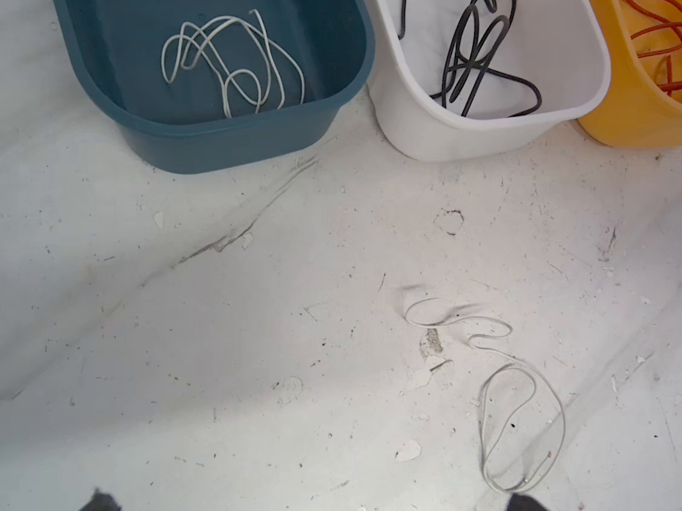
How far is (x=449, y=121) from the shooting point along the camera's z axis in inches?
9.87

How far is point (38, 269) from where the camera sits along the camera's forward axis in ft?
0.737

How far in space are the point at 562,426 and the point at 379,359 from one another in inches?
5.52

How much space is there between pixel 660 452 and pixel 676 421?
0.029 metres

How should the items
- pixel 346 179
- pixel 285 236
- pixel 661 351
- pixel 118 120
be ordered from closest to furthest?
pixel 118 120 < pixel 285 236 < pixel 346 179 < pixel 661 351

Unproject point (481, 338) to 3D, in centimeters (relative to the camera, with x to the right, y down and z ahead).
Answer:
(9.7, 5.6, 28.8)

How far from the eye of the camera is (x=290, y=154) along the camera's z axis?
289 mm

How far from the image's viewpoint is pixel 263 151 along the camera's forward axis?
0.851 feet

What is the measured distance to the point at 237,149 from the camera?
23.8cm

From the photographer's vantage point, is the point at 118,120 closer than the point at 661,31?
Yes

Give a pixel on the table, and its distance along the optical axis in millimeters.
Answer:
[0,310], 213 millimeters

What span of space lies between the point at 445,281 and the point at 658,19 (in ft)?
1.171

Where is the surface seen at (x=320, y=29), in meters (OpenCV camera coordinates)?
(-0.015, -0.145, 0.294)

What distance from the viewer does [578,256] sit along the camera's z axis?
332 mm

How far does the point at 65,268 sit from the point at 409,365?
0.218 m

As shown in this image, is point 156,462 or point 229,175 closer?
point 156,462

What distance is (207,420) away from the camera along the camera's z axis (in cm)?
22.6

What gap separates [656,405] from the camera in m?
0.312
